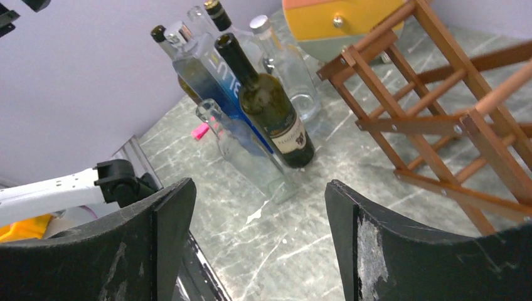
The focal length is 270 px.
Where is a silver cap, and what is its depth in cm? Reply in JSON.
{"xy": [259, 24], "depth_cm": 44.8}
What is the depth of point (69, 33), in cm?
64.1
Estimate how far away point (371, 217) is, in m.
0.085
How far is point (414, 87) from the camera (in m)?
0.439
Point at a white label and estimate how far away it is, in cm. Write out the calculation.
Pixel: (290, 141)
Edge pixels: (279, 149), (304, 128)
Size in the image = √((304 − 279)² + (149 − 128)²) = 33 px
Actual size ≈ 5.8 cm
Distance from the camera = focal length × actual size / size in the image = 270 × 5.8 / 33 = 47.5 cm
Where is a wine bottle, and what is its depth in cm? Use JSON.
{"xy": [157, 32], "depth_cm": 45.7}
